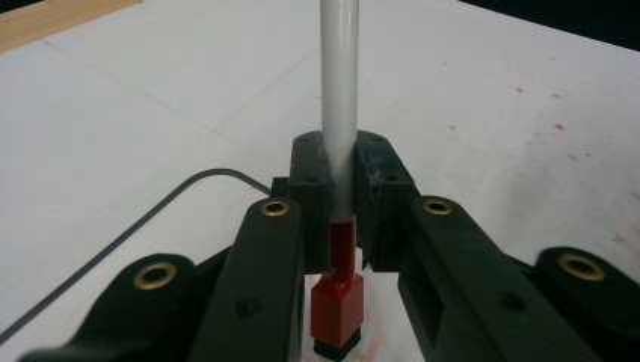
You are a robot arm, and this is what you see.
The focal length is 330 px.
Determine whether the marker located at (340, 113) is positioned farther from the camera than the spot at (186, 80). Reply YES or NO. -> NO
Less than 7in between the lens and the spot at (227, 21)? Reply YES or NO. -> NO
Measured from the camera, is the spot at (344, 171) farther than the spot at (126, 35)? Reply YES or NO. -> NO
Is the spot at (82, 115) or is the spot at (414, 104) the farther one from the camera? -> spot at (414, 104)
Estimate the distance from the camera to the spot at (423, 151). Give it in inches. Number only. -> 7.3
